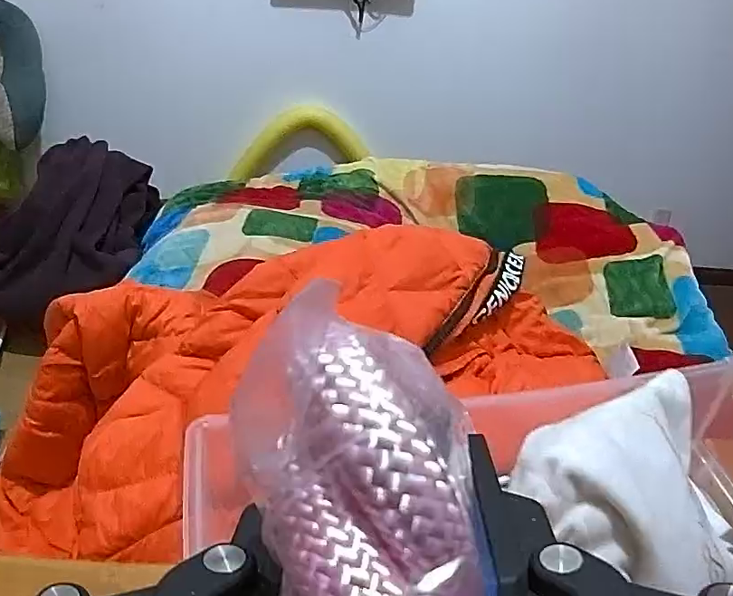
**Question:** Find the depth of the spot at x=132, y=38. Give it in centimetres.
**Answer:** 143

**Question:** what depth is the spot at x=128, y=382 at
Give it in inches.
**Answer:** 15

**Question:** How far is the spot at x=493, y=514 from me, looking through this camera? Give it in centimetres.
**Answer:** 9

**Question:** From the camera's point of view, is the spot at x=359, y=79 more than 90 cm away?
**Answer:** yes

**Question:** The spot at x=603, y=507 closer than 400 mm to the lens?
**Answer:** yes

